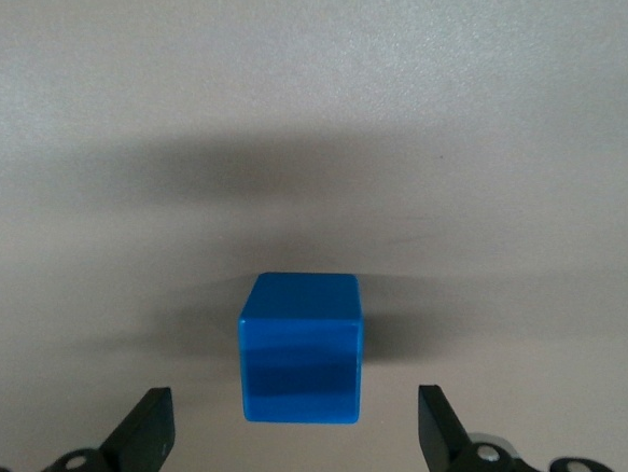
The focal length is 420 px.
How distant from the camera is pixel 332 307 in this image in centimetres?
17.6

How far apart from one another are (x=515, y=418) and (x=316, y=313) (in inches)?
5.63

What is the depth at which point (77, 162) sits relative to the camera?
0.199 m

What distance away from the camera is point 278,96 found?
0.186 meters

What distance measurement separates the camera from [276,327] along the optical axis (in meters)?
0.168

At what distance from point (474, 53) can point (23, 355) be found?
0.908ft

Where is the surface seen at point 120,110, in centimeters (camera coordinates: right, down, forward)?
(-8.8, -5.7, 19.1)

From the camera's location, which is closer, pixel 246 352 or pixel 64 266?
pixel 246 352

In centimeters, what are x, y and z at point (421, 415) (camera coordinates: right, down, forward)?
(3.8, 6.3, 14.3)

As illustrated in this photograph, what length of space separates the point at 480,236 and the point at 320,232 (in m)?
0.078

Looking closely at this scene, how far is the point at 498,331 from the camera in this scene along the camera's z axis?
8.38 inches

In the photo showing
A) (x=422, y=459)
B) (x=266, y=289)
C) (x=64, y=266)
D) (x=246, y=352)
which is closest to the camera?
(x=246, y=352)

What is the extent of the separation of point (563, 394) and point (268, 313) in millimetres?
172

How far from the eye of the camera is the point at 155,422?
5.22 inches

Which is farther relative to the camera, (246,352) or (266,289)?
(266,289)

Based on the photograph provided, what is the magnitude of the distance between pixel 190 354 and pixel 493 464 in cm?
16.9

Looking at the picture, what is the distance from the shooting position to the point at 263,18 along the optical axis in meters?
0.178

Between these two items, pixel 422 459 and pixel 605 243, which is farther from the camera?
pixel 422 459

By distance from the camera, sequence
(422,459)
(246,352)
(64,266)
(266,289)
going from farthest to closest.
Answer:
(422,459), (64,266), (266,289), (246,352)

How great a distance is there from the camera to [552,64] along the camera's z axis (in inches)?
6.94

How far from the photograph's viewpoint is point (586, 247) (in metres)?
0.198

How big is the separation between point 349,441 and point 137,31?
23.5 cm

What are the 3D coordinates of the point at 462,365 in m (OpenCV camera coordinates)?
(0.080, 0.070, 0.220)
